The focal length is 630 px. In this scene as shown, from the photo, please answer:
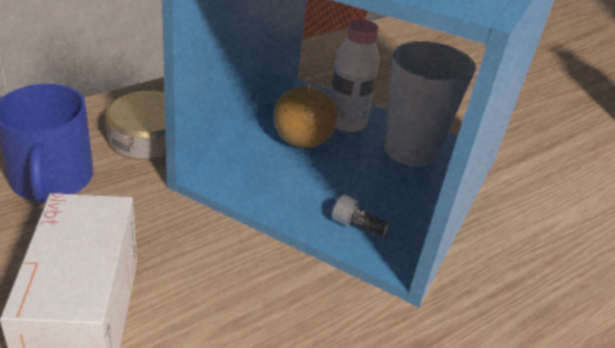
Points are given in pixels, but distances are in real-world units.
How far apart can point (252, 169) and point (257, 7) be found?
159mm

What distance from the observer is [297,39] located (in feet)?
2.376

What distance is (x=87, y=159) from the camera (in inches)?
22.85

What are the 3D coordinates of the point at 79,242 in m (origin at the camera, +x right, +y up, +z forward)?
(-0.162, -0.049, 0.437)

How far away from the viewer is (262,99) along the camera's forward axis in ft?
2.298

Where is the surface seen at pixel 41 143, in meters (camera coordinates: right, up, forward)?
(-0.231, 0.026, 0.529)

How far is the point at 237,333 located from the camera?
19.11 inches

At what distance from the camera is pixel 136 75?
85.09 inches

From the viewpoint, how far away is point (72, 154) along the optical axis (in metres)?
0.556

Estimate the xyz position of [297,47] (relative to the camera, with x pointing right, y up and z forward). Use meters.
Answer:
(-0.013, 0.148, 0.733)

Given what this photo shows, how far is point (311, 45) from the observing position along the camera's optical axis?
0.864 metres

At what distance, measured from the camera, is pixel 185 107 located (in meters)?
0.555

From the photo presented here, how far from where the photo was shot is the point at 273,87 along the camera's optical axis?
2.349 feet
